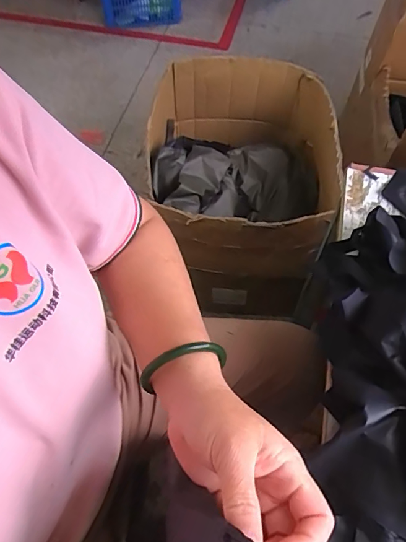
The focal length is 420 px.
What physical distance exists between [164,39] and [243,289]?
1.44m

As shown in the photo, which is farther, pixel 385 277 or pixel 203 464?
pixel 385 277

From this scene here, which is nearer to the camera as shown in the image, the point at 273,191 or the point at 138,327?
the point at 138,327

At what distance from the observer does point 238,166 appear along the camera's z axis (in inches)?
47.43

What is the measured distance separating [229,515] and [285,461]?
52mm

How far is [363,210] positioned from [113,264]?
15.91 inches

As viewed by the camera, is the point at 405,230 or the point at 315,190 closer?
the point at 405,230

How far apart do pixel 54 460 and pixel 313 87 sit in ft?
3.71

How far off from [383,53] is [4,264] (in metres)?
1.36

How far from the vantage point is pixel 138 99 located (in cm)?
197.5

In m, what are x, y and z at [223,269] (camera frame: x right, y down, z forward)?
(0.050, -0.005, 1.029)

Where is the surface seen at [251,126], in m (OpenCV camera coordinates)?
(0.156, -0.464, 1.336)

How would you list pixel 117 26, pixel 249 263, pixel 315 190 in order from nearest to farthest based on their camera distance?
pixel 249 263 < pixel 315 190 < pixel 117 26

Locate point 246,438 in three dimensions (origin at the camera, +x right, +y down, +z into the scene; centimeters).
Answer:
(2.8, 10.7, 26.8)

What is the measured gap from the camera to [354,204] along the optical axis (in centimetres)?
61.8

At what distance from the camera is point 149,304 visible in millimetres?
359

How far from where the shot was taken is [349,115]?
1373mm

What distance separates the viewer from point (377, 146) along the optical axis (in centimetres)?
113.0

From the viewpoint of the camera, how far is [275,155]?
120.3 centimetres

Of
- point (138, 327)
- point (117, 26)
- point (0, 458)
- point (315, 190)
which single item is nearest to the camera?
point (0, 458)

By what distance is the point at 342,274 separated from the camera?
0.53 m

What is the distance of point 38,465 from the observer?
301mm

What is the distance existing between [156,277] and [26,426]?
0.15 m
